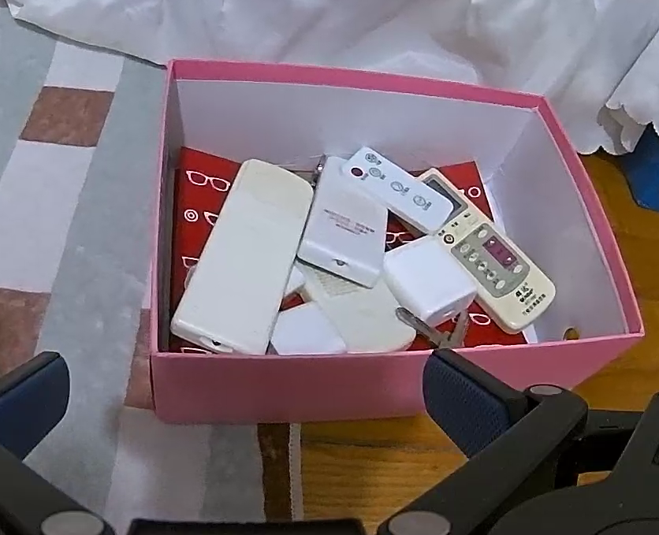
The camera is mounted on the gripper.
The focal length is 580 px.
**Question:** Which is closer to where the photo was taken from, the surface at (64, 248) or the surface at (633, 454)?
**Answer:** the surface at (633, 454)

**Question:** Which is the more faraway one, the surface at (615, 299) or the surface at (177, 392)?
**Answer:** the surface at (615, 299)

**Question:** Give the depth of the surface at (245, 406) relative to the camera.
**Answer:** ~32.4cm

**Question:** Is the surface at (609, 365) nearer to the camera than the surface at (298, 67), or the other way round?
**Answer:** the surface at (298, 67)

